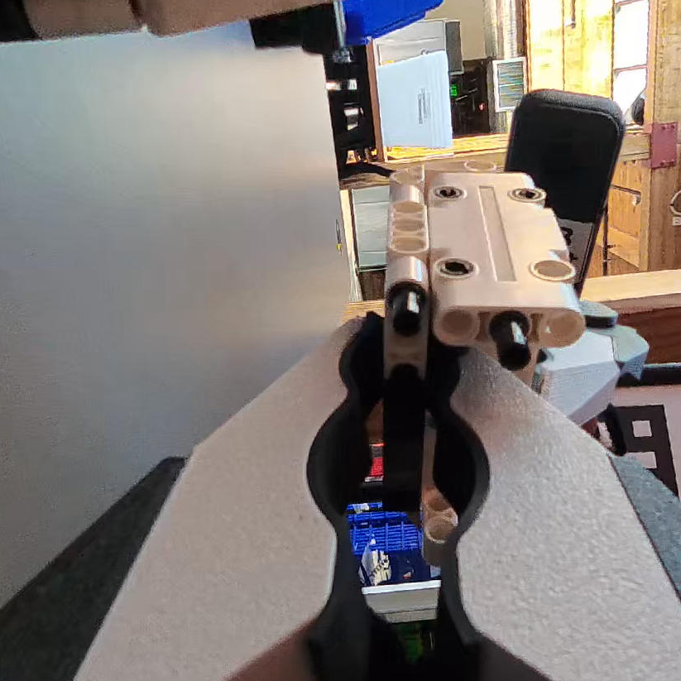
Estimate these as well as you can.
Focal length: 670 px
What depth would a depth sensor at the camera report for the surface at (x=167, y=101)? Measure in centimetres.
roughly 20.1 cm

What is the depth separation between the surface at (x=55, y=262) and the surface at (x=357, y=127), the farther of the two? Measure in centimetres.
roughly 323.1 cm

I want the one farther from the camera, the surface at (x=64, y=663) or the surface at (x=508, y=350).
the surface at (x=508, y=350)

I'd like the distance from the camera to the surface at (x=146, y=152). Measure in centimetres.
roughly 18.0 cm

